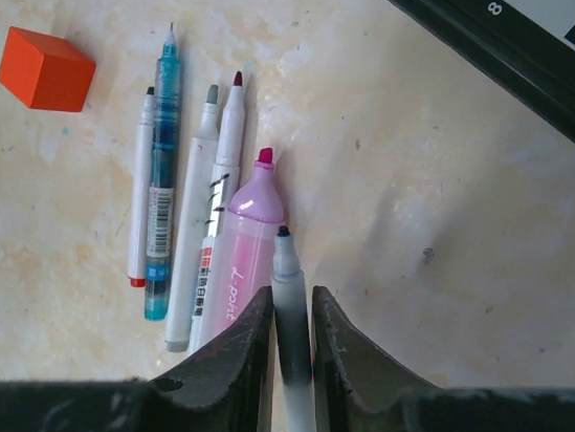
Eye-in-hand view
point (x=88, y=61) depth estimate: 206 millimetres
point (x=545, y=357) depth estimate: 135 millimetres
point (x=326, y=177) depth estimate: 163 millimetres
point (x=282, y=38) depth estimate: 164 millimetres
